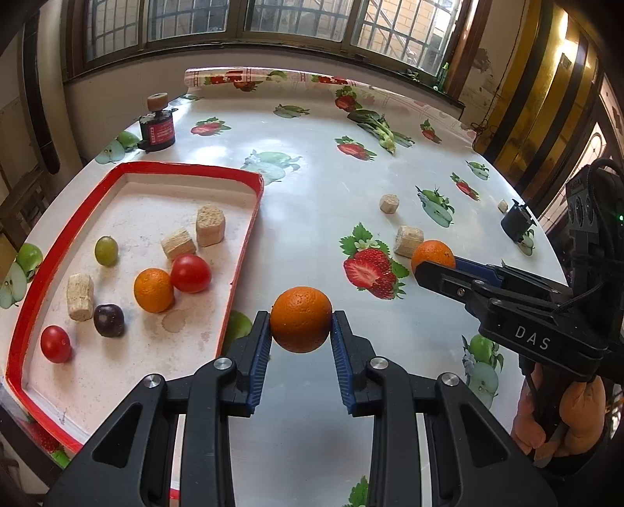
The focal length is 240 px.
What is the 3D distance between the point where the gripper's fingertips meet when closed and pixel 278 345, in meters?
0.057

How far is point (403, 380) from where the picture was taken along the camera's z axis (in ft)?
0.221

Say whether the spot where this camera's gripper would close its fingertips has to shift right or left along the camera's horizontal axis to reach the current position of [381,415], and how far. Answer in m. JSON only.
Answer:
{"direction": "right", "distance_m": 0.024}

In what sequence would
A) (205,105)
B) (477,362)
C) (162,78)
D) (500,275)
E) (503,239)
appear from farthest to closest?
(162,78)
(205,105)
(503,239)
(477,362)
(500,275)

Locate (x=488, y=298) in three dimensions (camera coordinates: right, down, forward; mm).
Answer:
(105, 24, 102)

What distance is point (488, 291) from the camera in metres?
0.102

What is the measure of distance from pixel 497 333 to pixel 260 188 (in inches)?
9.44

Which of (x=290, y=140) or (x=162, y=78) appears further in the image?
(x=162, y=78)

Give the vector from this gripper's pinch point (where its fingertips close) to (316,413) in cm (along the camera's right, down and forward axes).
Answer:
(1.3, 7.8, 1.5)

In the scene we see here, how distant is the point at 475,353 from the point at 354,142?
400 mm

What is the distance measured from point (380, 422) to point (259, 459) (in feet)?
0.402

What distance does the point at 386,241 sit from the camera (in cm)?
26.3

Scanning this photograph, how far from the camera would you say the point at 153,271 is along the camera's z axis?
0.159 metres

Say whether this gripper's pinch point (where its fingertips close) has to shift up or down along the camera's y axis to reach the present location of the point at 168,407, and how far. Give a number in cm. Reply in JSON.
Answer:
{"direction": "down", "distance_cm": 1.7}

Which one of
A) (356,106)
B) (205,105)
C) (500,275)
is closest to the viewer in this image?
(500,275)

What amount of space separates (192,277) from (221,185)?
13.4 cm

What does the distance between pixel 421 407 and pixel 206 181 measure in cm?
28.4

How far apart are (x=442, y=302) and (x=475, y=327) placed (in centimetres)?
5.6

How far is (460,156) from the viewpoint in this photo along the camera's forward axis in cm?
54.3

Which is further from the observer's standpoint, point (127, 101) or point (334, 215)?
point (127, 101)

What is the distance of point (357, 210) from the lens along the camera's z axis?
0.937 feet

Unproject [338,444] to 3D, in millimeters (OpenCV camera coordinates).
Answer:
(28, 135, 132)

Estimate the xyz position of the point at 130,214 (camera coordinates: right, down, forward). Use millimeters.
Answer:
(-192, -47, 221)

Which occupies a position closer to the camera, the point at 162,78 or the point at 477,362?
the point at 477,362

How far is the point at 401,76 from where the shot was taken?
0.944m

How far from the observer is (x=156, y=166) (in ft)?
0.794

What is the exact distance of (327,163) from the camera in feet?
1.126
